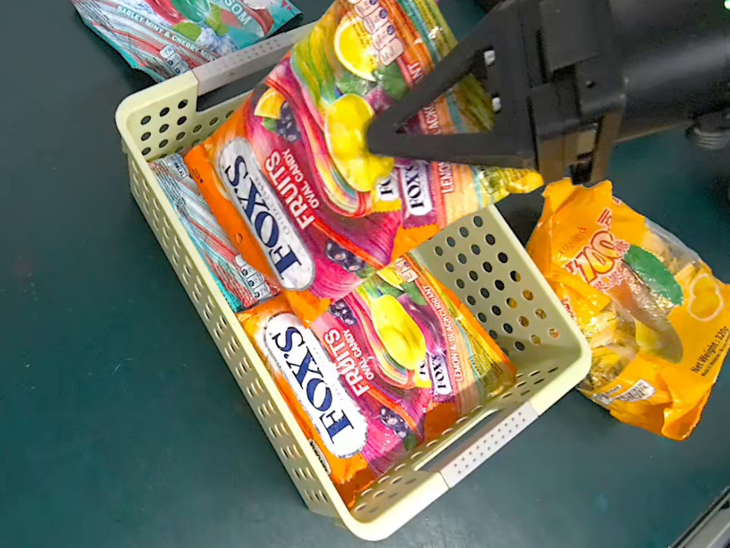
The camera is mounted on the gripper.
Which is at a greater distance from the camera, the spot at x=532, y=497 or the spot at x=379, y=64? spot at x=532, y=497
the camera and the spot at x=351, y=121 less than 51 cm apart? Yes.
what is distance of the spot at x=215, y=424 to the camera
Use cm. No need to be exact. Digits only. 34
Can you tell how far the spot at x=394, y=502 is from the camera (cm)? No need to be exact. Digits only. 30
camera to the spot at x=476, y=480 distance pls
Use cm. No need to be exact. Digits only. 41
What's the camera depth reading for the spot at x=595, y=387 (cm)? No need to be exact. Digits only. 45
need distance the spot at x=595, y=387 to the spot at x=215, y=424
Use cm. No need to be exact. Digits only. 29
